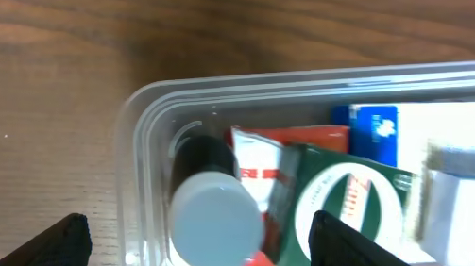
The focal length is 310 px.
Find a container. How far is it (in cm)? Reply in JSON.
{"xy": [279, 100], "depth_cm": 22.0}
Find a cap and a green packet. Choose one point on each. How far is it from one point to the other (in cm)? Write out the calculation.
Cap: pixel (215, 222), depth ≈ 9.9 cm
Green packet: pixel (333, 181), depth ≈ 16.0 cm
Difference in the image plane ≈ 6.6 cm
Depth difference = 16.0 - 9.9 = 6.1 cm
Total distance = √(difference in the image plane² + depth difference²) = √(6.6² + 6.1²) = 9.0 cm
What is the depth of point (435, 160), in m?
0.201
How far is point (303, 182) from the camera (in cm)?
15.9
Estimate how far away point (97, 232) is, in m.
0.208
